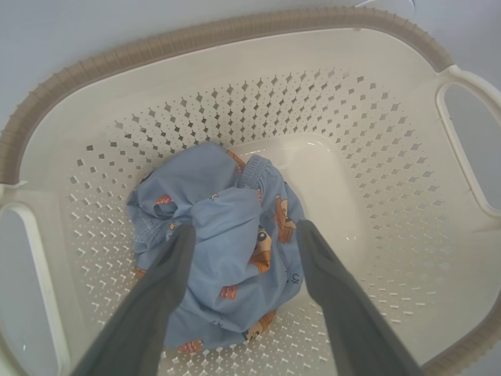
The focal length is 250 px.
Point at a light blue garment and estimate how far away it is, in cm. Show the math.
Pixel: (210, 178)
Endpoints: (187, 150), (251, 326)
Size in the image = √((251 - 187)² + (326 - 150)²) = 187 px
True size ≈ 17.0 cm
Depth = focal length · true size / size in the image = 250 · 17.0 / 187 = 22.7 cm
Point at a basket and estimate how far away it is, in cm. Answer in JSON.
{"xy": [308, 87], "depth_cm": 22.3}
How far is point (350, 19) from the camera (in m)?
0.17
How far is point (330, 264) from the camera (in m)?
0.08
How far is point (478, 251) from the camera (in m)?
0.17
